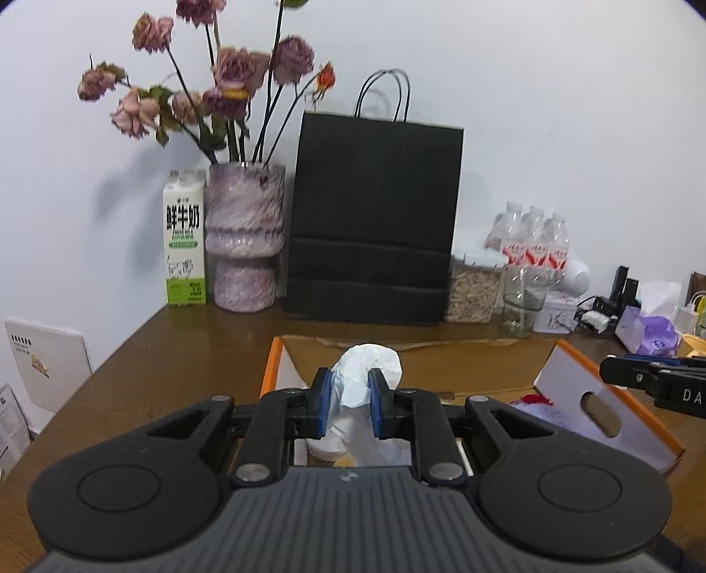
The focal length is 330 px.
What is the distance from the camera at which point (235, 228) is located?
0.464 meters

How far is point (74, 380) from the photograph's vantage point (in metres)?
0.679

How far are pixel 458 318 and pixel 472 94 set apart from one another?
1.423ft

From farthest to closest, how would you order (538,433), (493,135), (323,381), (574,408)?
(493,135) > (574,408) > (323,381) > (538,433)

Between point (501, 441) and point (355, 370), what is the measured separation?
0.083 m

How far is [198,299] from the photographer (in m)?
0.533

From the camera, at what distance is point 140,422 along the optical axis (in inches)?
9.95

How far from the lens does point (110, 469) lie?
0.158 feet

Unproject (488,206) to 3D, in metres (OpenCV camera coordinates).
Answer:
(0.274, -0.178, 0.598)

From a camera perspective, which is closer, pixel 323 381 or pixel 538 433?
pixel 538 433

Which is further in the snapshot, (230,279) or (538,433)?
(230,279)

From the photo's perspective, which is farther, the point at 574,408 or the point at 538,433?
the point at 574,408

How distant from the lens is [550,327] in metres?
0.539

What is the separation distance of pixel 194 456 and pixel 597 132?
887 mm

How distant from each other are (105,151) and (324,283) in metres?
0.568

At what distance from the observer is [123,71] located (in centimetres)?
32.9

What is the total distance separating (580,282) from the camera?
591 millimetres

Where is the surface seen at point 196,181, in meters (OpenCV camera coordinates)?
(-0.256, -0.189, 0.482)

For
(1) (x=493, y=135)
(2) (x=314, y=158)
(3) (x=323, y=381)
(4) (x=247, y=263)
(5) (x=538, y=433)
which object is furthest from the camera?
(1) (x=493, y=135)

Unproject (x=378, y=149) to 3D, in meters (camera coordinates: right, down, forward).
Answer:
(0.042, -0.219, 0.461)

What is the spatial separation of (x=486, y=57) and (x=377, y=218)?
430 millimetres

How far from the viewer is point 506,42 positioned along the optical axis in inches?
18.81

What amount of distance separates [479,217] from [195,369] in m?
0.561
